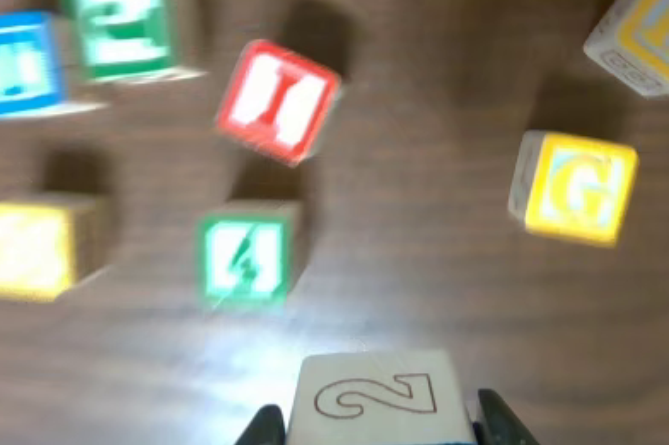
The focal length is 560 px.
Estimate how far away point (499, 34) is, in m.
0.197
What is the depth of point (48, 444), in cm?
24.4
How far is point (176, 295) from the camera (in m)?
0.225
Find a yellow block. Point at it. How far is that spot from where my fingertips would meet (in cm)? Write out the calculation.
Where the fingertips would meet: pixel (361, 444), depth: about 9.5 cm
Yellow block: pixel (582, 183), depth: about 17.6 cm
Ahead = object depth - fingertip depth = 17.6 - 9.5 = 8.1 cm
Right of the fingertips: about 7.0 cm
Down from the fingertips: about -5.3 cm
Straight-line distance = sqrt(ahead^2 + right^2 + down^2) = sqrt(8.1^2 + 7.0^2 + (-5.3)^2) = 11.9 cm
